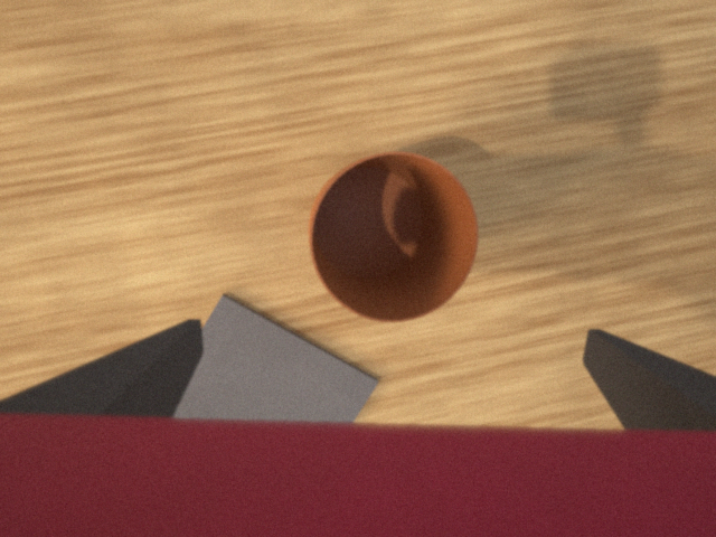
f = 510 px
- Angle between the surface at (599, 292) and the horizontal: 0 degrees
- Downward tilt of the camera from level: 78 degrees
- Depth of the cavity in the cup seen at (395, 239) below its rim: 78 mm
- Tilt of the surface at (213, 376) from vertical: 90 degrees
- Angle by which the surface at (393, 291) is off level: 87 degrees
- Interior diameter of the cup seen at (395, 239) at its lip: 68 mm
